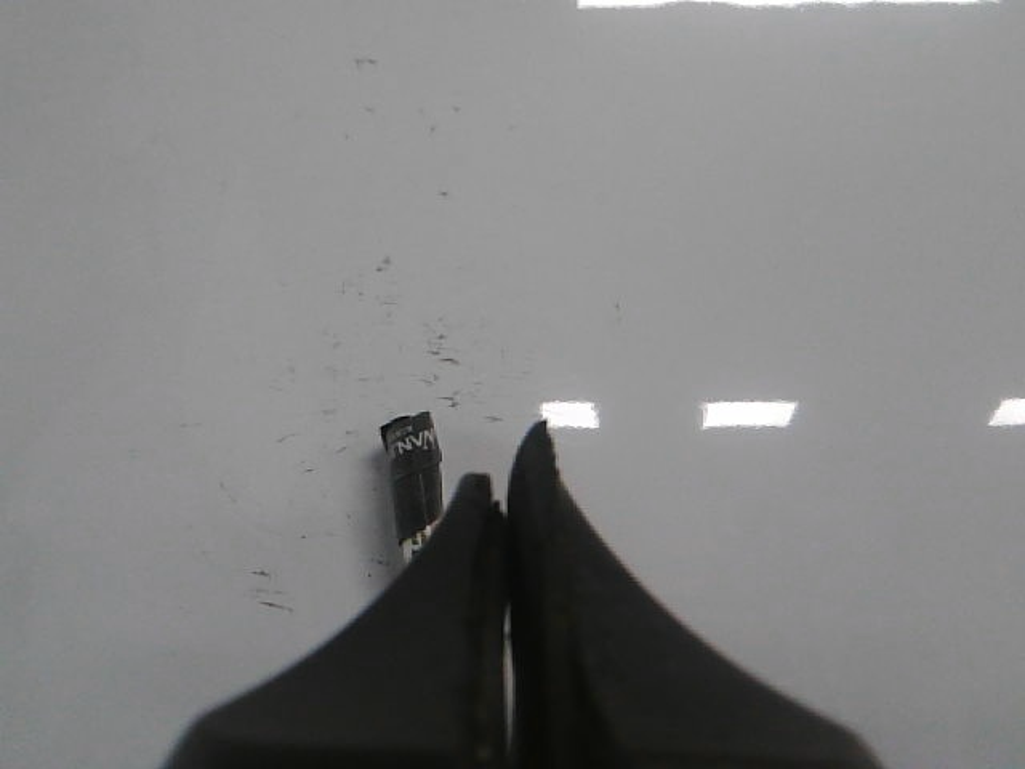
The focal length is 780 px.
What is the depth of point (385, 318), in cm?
34.0
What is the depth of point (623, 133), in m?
0.356
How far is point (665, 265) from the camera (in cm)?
34.8
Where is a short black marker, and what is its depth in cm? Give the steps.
Pixel: (414, 465)
Edge pixels: (392, 487), (441, 480)
Span in pixels = √((441 - 392)² + (487 - 480)²) = 49 px
Actual span ≈ 1.9 cm
Distance from the camera = focal length · actual span / span in pixels = 780 · 1.9 / 49 = 30.2 cm
